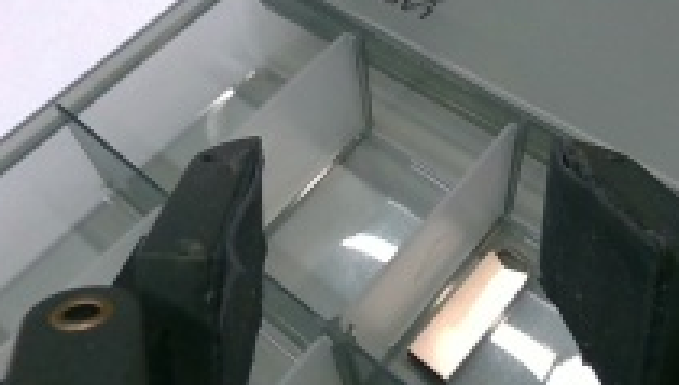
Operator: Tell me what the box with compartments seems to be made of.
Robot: It seems to be made of clear plastic.
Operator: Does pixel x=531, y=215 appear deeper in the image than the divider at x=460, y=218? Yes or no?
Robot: yes
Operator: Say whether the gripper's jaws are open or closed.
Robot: Open
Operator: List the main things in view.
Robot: Two black gripper jaws, a clear compartment box with dividers, and a small pale peach-coloured block are in view.
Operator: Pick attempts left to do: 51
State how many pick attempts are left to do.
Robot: There are 51 pick attempts left to do.
